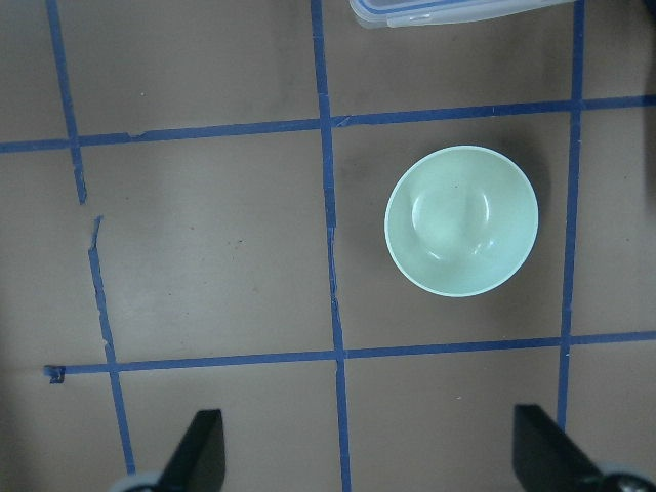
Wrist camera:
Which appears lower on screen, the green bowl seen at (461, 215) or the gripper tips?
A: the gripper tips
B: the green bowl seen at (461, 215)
A
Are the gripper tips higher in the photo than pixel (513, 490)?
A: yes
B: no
A
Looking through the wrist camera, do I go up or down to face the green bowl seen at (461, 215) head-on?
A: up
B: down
A
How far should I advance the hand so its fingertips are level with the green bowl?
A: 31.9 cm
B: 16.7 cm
A
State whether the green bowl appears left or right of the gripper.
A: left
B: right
B
